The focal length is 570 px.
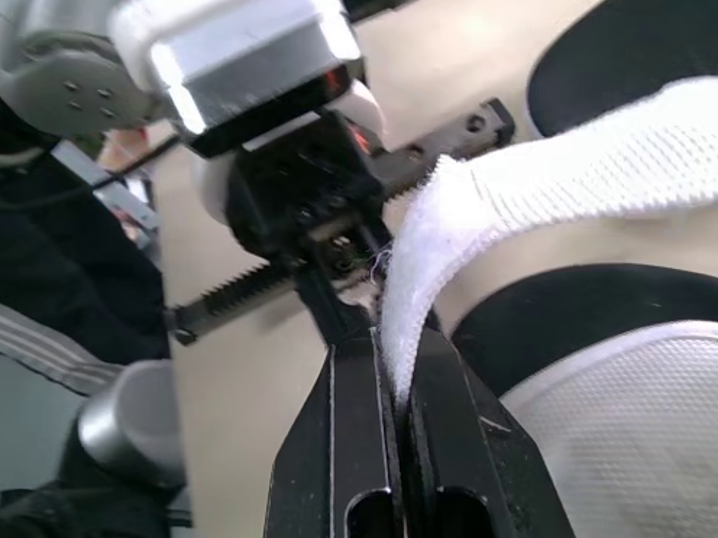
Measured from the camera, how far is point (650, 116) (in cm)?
6.5

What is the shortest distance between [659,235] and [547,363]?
0.190 feet

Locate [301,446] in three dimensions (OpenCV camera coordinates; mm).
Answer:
(-7, 21, 67)

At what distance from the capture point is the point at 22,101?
0.207 metres

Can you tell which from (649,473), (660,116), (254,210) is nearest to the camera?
(660,116)

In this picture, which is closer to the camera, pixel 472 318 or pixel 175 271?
pixel 472 318

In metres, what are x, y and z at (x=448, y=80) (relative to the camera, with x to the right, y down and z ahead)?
(0.041, -0.088, 0.270)

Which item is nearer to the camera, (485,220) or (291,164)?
(485,220)

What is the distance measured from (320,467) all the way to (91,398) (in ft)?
1.184

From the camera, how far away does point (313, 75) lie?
0.356 ft

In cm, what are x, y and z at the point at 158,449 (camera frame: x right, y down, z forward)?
(-12.7, 11.4, 34.9)

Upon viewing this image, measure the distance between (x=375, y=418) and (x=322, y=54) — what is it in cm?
7.1

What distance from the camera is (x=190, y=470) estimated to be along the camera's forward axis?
0.222 m

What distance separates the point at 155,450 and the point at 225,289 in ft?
0.711

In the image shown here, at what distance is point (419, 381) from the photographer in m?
0.073

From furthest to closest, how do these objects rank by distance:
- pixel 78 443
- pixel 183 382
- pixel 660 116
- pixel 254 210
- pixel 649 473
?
1. pixel 78 443
2. pixel 183 382
3. pixel 254 210
4. pixel 649 473
5. pixel 660 116

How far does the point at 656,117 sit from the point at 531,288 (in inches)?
4.75

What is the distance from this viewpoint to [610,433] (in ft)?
0.368

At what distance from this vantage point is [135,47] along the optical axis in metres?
0.103

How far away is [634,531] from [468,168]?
2.80 inches

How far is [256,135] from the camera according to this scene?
0.405ft

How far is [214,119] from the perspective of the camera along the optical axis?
0.353 ft

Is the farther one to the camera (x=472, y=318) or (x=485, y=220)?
(x=472, y=318)
